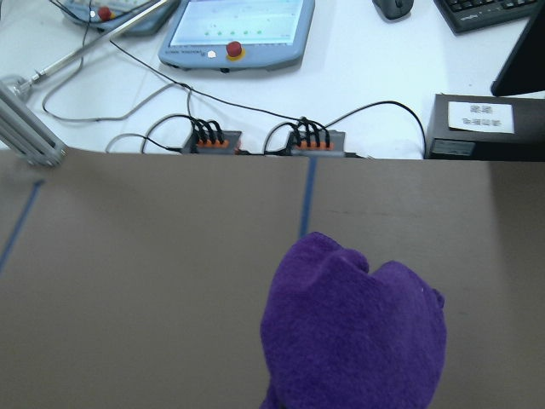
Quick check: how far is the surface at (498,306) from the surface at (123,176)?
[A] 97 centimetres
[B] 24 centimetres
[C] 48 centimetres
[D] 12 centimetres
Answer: [C] 48 centimetres
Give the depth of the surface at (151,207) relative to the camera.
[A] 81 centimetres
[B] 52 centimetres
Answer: [B] 52 centimetres
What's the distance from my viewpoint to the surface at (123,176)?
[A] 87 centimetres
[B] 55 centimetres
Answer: [B] 55 centimetres
